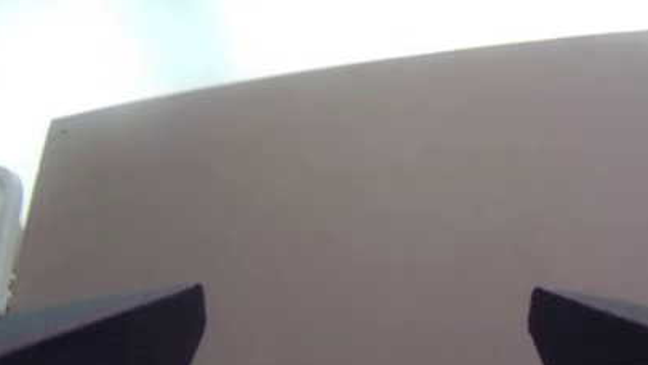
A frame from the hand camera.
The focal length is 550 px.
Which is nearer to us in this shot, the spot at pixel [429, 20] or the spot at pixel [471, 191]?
the spot at pixel [471, 191]
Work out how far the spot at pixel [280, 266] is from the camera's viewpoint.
42.7 cm
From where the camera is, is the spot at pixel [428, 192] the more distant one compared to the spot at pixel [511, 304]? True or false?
true
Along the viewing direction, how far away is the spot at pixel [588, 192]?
43.6 cm
